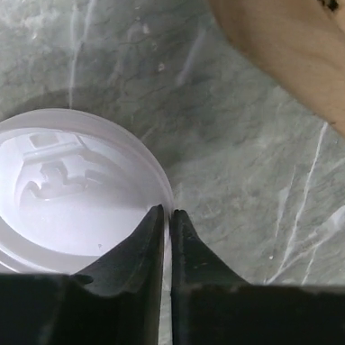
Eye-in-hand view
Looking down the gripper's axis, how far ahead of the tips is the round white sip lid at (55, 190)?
0.7 inches
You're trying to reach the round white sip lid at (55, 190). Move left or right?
left
